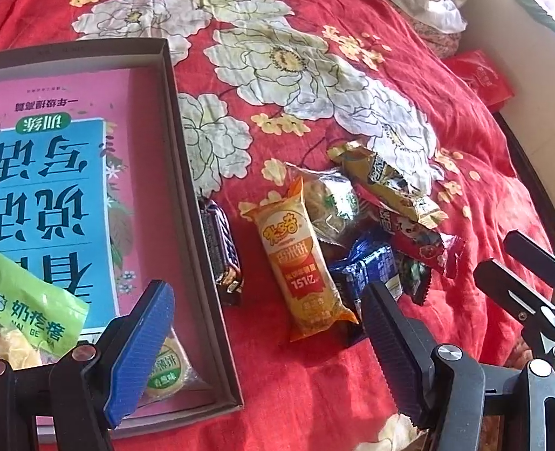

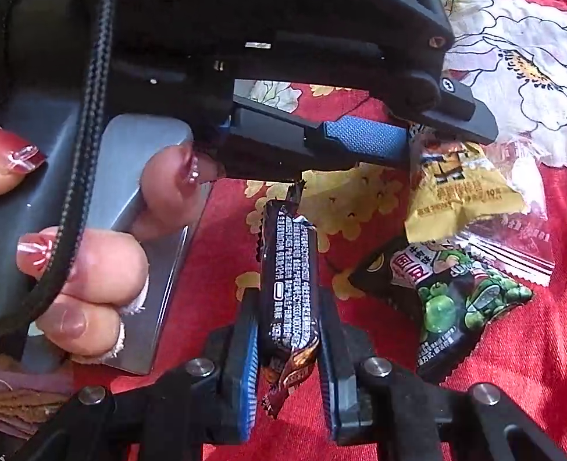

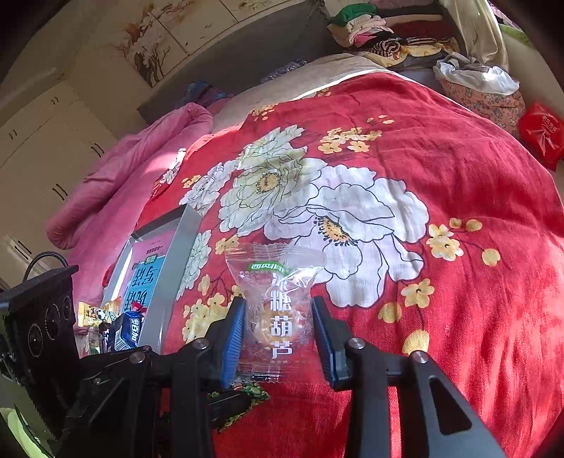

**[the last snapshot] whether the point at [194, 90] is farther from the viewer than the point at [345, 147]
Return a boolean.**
true

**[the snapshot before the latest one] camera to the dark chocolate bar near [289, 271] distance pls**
10.6 centimeters

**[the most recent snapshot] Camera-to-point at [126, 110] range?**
176.3 centimeters

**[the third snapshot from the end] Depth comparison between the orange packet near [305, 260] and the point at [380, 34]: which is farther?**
the point at [380, 34]

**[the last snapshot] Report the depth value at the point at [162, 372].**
6.4 centimeters

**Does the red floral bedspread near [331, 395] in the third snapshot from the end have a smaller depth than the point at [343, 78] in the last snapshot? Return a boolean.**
true

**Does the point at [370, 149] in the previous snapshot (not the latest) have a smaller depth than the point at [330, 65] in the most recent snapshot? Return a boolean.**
true

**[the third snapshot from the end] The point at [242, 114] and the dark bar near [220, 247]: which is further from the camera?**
the point at [242, 114]

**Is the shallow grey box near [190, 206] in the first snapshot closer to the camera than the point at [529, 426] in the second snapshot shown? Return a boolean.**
false

